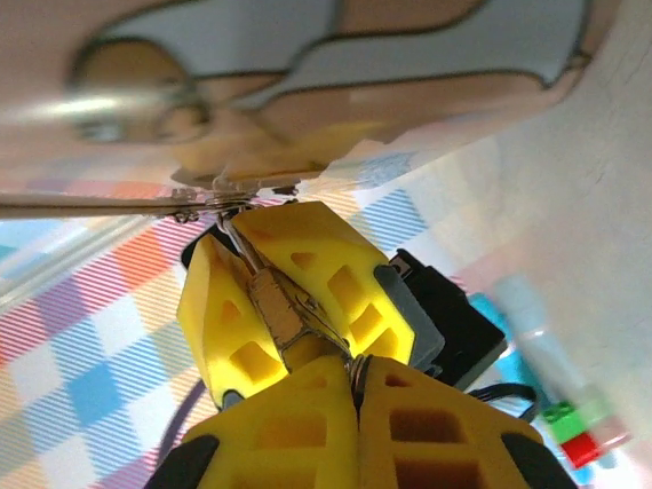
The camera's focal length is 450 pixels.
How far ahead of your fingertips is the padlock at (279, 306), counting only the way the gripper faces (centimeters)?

1.4

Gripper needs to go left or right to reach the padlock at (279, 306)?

left

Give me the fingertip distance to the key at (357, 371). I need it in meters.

0.012

